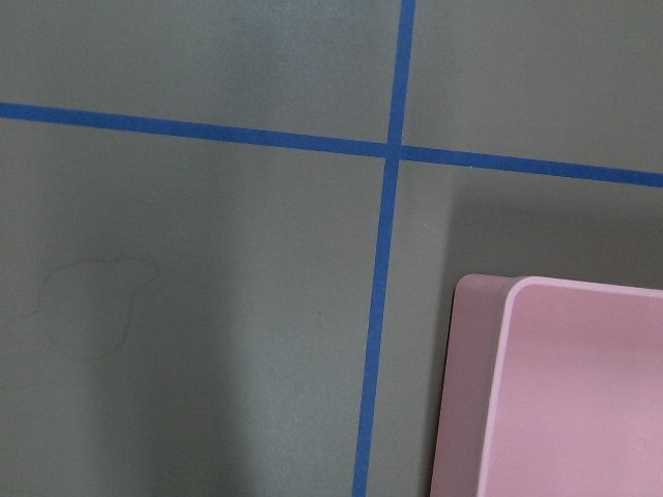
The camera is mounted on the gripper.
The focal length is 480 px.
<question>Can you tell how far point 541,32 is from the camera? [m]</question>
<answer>0.338 meters</answer>
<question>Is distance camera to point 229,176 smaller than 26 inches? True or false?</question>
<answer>true</answer>
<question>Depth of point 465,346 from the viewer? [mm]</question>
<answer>300 millimeters</answer>
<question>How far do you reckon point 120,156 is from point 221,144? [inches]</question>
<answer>2.6 inches</answer>
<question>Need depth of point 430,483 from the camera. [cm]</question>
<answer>35.0 centimeters</answer>
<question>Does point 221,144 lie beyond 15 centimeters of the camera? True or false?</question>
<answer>true</answer>
